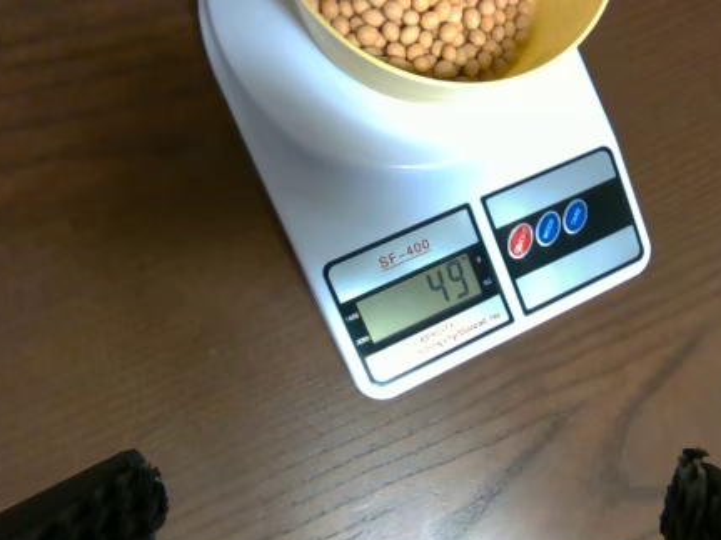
The up/down move of the end effector in its own frame that lines it up with the scale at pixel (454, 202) is 0.01 meters up.
Laterally, the bowl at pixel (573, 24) lies away from the gripper tips by 0.05 meters to the right.
In the gripper frame, the vertical correction needed to align with the bowl is 0.08 meters up.
With respect to the fingers, the scale is located on the right.
The fingertips would draw even with the scale after a forward move of 0.15 meters.
